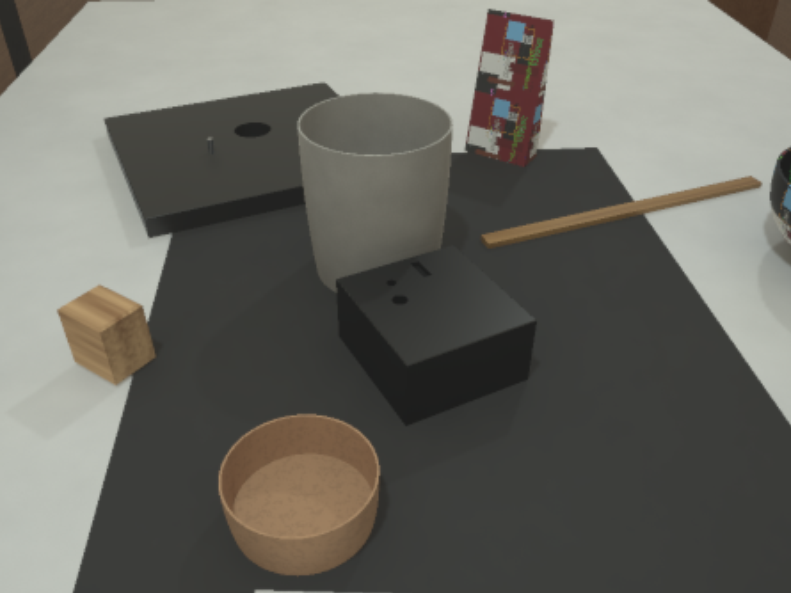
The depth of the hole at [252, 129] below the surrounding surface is 1.1 cm.
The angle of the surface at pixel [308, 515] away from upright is 90°.
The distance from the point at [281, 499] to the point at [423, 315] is 11.0 cm.
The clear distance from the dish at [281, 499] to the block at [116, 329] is 9.6 cm.
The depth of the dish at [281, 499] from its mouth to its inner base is 2.2 cm.
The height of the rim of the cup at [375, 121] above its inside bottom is 8.7 cm.
